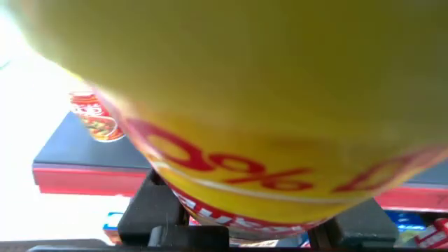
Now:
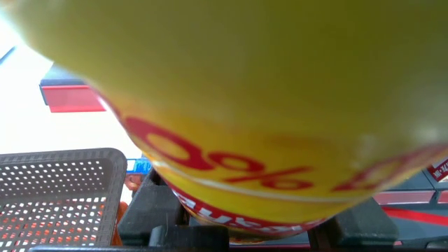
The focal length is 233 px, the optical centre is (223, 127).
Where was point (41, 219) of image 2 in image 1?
out of view
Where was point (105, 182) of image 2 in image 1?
out of view
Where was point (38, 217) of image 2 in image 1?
out of view
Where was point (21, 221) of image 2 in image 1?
out of view
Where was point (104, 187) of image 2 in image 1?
out of view
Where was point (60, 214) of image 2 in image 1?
out of view
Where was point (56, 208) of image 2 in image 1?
out of view
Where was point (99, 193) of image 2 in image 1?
out of view
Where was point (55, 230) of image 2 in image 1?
out of view
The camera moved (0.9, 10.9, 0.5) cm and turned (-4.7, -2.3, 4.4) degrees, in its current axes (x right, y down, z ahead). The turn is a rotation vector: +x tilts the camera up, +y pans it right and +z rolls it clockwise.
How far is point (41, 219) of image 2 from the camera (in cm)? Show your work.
In image 1: out of view, so can't triangulate
Estimated depth ≈ 30.8 cm
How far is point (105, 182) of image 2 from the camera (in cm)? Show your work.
In image 1: out of view, so can't triangulate
Estimated depth ≈ 31.5 cm
